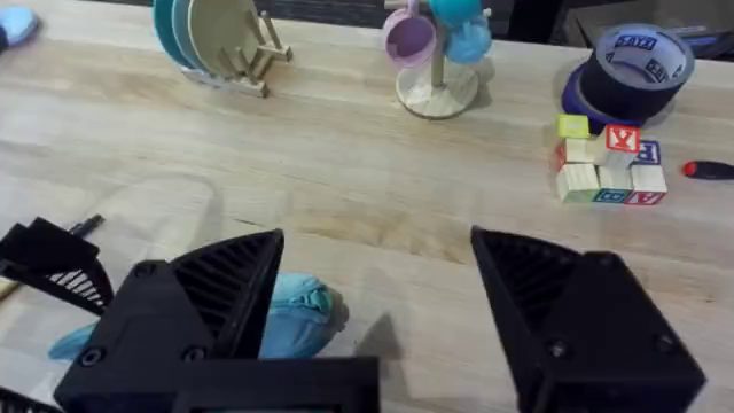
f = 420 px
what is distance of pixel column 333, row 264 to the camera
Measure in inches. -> 17.1
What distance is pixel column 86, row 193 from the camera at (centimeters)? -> 50.6
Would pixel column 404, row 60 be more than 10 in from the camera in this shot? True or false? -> True
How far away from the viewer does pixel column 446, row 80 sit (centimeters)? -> 52.0
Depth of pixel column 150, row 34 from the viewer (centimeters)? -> 62.7
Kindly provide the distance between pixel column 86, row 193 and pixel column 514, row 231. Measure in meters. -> 0.498
